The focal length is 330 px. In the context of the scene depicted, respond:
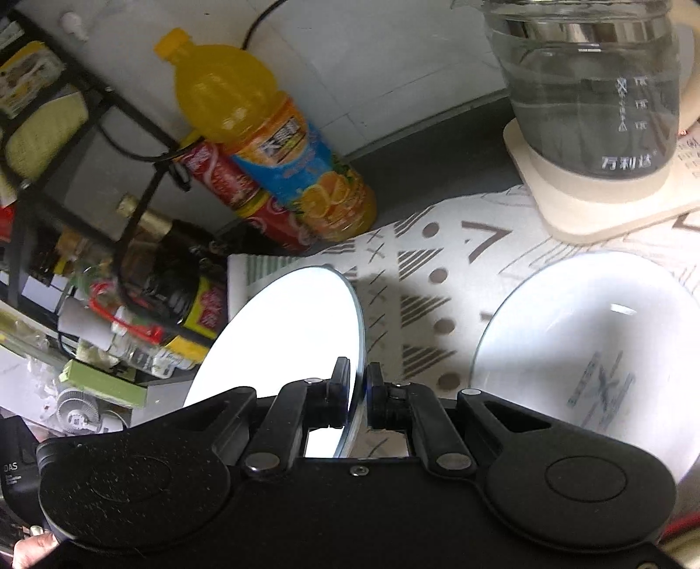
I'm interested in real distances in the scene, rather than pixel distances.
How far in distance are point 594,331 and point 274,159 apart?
0.909ft

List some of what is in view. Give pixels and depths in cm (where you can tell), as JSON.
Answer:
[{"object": "patterned mat", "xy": [438, 263], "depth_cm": 27.2}, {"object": "red can", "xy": [236, 193], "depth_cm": 31.7}, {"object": "glass kettle", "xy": [586, 88]}, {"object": "orange juice bottle", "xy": [271, 136], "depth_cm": 23.8}]

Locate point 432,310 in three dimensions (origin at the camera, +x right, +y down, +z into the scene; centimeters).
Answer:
(6.0, 1.8, 26.1)

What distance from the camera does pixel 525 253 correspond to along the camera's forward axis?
0.756 feet

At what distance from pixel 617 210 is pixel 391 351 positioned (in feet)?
0.706

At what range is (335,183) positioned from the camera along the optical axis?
29.5cm

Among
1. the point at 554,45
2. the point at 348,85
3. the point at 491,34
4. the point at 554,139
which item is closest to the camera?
the point at 554,45

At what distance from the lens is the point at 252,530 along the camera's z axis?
0.124ft

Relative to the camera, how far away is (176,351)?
30.7 cm

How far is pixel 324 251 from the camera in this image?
0.356 m

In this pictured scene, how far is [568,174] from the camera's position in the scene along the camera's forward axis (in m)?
0.188

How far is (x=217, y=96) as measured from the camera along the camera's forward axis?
0.202m

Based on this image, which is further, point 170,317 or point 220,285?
point 220,285

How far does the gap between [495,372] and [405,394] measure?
11.8 cm

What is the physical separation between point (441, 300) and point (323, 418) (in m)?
0.182

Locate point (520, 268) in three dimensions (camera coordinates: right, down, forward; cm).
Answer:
(12.4, -1.5, 22.7)

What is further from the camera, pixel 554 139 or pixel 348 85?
pixel 348 85

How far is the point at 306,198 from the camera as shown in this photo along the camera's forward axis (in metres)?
0.292
